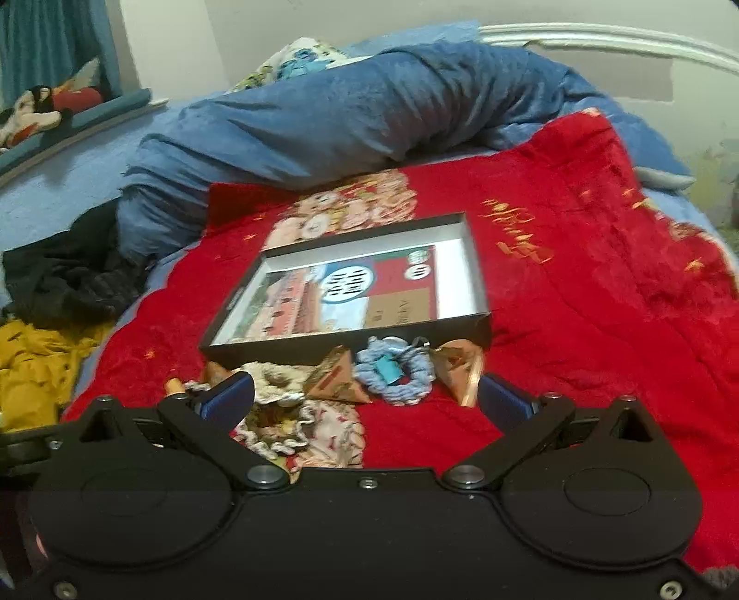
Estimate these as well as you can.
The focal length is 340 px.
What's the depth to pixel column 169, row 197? 71.1 cm
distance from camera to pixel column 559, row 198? 49.0 cm
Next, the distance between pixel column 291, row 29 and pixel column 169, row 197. 92.1 cm
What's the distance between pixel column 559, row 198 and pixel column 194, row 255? 72.6 cm
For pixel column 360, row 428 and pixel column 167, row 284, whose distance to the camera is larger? pixel column 167, row 284
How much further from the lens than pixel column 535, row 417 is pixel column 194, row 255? 61.5 cm
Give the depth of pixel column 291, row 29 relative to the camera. 107.1 cm
